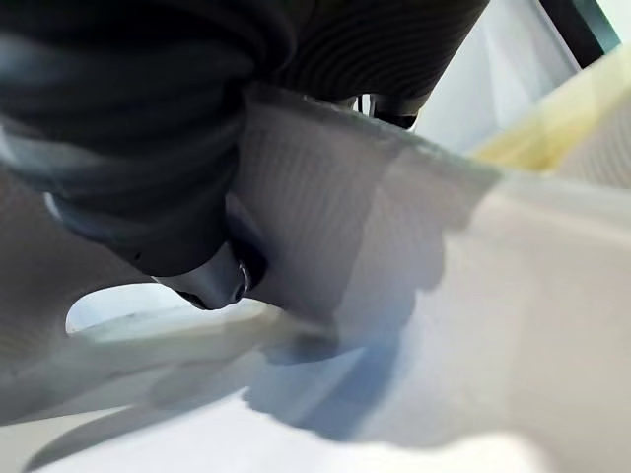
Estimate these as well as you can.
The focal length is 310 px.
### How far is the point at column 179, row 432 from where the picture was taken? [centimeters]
About 8.9 cm from the camera.

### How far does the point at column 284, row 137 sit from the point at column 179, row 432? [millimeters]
~87 mm

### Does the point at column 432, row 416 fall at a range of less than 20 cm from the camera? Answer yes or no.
yes

